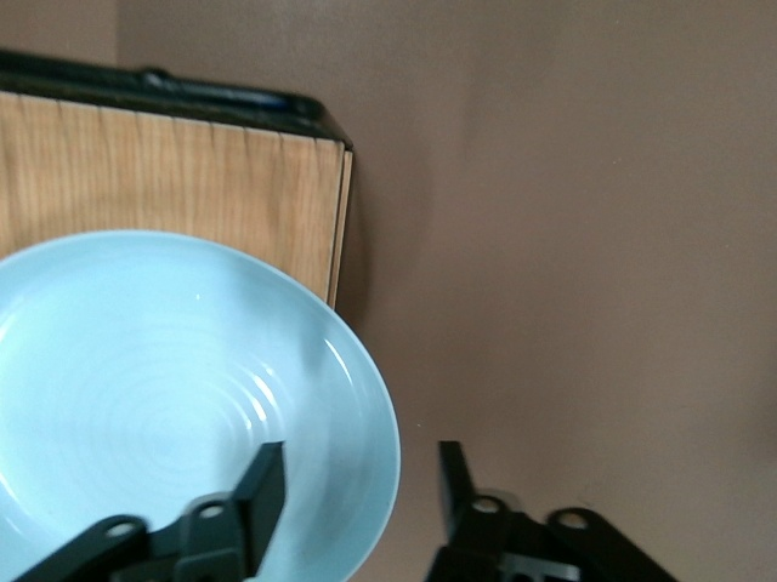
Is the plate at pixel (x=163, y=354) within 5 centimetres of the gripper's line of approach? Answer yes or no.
no
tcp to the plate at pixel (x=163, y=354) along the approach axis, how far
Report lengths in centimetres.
2.7
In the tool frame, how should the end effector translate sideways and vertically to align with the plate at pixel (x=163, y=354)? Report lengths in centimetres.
left 8.0, up 3.2
